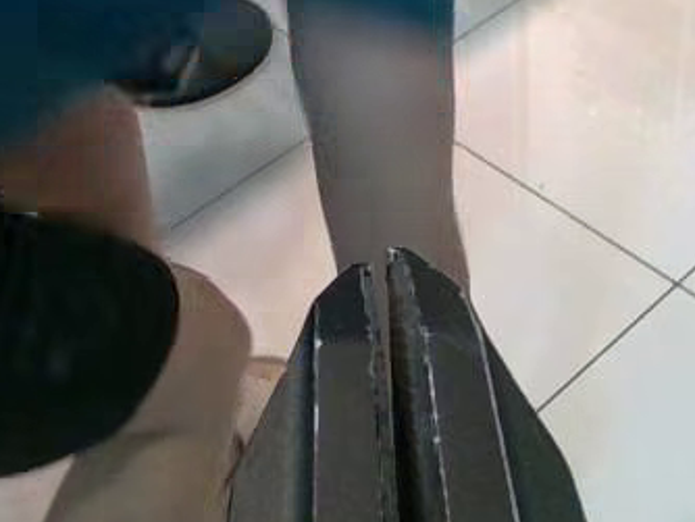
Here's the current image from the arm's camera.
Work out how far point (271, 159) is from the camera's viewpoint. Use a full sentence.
Measured from the camera, point (271, 159) is 120.0 cm away.
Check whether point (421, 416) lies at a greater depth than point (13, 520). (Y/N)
N
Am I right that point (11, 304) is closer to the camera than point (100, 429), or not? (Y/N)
Y
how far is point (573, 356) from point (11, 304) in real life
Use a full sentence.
The Euclidean distance from point (11, 304) to point (573, 356) measures 69.7 cm.
